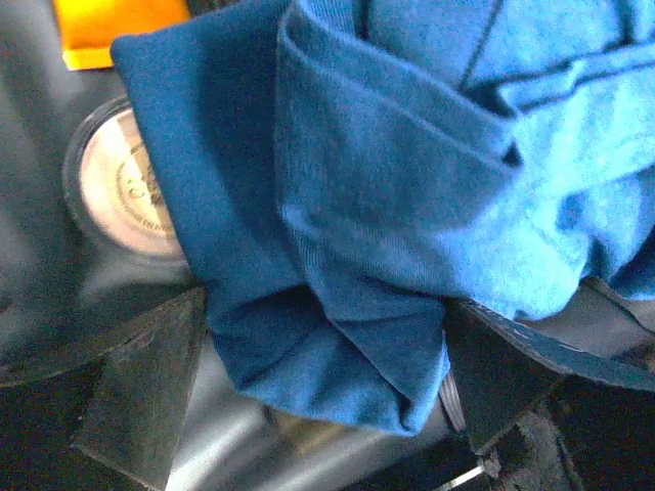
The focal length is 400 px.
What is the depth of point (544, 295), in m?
0.15
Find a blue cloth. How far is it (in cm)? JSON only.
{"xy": [366, 174], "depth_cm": 8.6}
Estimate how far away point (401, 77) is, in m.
0.07
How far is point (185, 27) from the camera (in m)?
0.09
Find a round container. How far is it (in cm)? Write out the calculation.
Location: (115, 199)
Opposite edges: (86, 119), (135, 258)
Span in the image = sqrt((135 - 86)**2 + (258 - 119)**2) = 147 px
Real span ~ 4.7 cm
Depth = focal length * real span / span in the image = 400 * 4.7 / 147 = 12.8 cm
